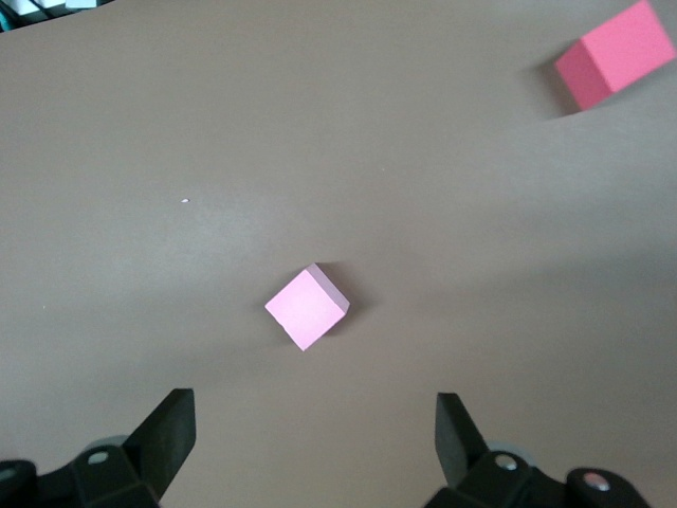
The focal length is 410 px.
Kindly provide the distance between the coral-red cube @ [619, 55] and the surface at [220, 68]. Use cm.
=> Best guess: 40.6 cm.
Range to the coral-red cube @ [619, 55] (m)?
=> Maybe 0.370 m.
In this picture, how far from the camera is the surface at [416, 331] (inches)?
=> 18.5 in or so.
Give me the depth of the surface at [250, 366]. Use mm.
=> It's roughly 496 mm from the lens.
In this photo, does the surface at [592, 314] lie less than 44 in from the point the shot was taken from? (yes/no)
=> yes
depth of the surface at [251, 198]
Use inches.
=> 18.8 in or so.
